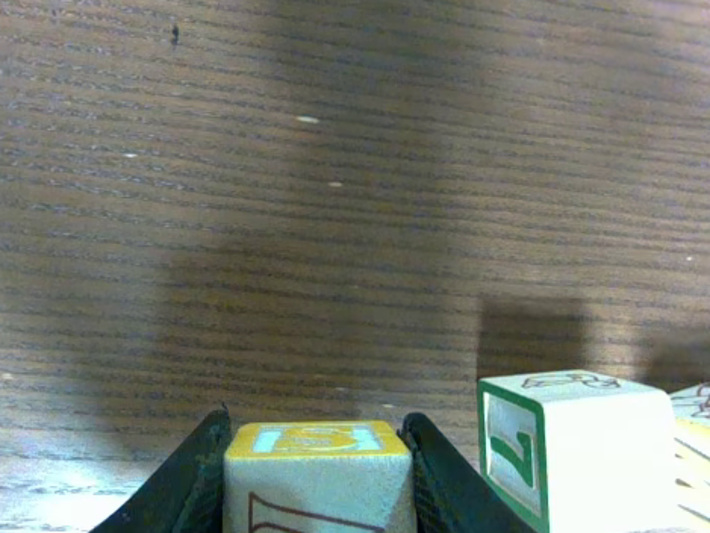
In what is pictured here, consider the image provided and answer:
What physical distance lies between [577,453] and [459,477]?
0.049m

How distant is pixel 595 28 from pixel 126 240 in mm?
141

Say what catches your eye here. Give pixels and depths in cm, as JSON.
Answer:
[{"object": "green-bordered white block", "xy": [574, 450], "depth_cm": 10.5}]

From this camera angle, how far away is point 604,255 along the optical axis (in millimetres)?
143

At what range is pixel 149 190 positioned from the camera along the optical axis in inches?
4.52

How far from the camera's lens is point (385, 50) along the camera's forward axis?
12.9 cm

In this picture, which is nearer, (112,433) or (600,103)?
(112,433)

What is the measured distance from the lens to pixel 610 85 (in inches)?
5.70

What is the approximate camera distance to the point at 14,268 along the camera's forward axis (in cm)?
10.7

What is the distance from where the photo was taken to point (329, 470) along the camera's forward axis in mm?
74

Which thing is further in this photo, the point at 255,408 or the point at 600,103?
the point at 600,103

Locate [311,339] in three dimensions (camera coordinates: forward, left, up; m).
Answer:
(0.123, 0.011, -0.018)

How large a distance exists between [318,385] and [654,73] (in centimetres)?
13.1

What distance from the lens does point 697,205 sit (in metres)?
0.151

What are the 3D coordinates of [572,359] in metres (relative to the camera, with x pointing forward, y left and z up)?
(0.140, -0.060, -0.026)

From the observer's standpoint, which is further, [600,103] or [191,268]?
[600,103]

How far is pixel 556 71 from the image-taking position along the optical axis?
0.462 ft

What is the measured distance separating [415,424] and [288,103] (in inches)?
3.24
